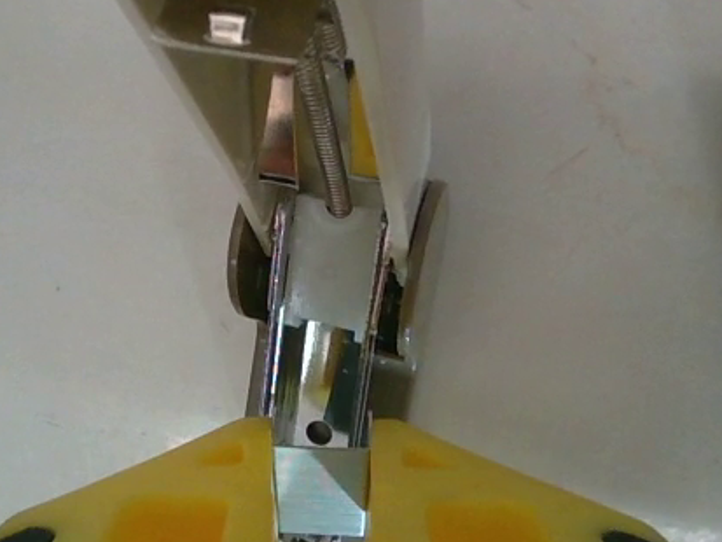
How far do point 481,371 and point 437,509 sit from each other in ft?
0.148

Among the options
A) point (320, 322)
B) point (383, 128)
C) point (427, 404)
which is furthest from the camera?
point (427, 404)

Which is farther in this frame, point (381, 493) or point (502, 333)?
point (502, 333)

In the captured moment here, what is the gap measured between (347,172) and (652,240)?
1.98 inches

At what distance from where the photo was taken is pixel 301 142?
8.3cm

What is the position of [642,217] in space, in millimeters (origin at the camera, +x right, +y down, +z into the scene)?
(42, -8, 106)

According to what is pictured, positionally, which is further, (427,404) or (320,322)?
(427,404)

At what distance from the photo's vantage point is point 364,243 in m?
0.094

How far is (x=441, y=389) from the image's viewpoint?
117 millimetres

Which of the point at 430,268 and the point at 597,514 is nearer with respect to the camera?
the point at 597,514

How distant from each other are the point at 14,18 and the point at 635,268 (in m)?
0.119

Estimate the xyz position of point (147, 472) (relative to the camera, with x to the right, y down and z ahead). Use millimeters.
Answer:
(-23, 22, 76)

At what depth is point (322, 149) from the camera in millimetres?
81

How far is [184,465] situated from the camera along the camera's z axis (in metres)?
0.078

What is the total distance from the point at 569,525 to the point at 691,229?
55mm

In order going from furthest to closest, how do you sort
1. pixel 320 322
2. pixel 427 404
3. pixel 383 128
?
pixel 427 404 → pixel 320 322 → pixel 383 128

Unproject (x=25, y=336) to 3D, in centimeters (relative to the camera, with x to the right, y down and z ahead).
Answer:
(-6.7, 1.3, 13.5)

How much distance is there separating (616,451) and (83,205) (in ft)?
0.335

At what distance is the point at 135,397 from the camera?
0.131 metres

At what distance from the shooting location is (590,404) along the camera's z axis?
0.112m

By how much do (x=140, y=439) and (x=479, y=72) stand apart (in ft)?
0.301

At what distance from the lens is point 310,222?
94mm

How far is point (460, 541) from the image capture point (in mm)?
75
